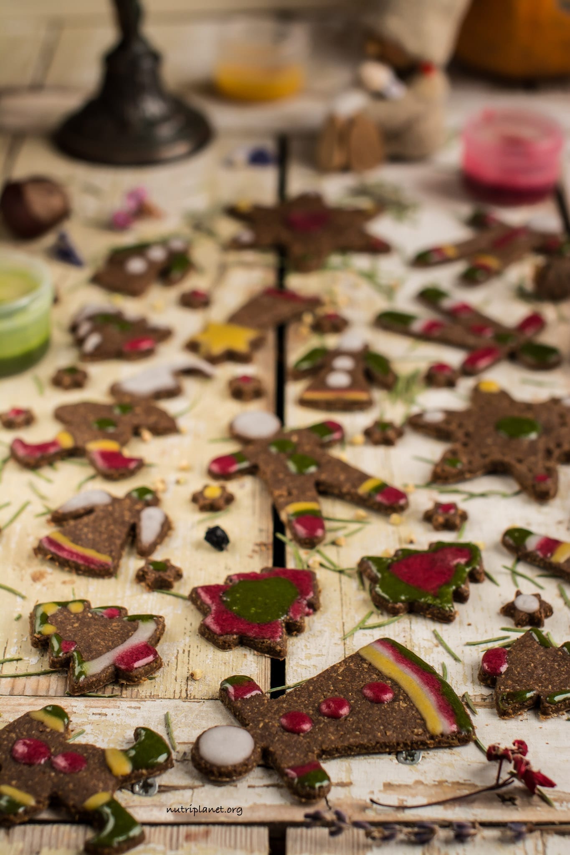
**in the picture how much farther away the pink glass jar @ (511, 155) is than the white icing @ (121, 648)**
Around 280 mm, I think.

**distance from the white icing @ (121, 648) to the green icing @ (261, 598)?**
~56 mm

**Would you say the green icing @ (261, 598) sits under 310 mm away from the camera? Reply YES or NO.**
NO

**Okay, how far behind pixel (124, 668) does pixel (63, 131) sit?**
My estimate is 350 mm.

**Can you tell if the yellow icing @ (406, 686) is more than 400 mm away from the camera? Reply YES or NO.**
YES

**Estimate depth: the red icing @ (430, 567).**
That's 581 mm.

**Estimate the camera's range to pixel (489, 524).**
614 mm or so.

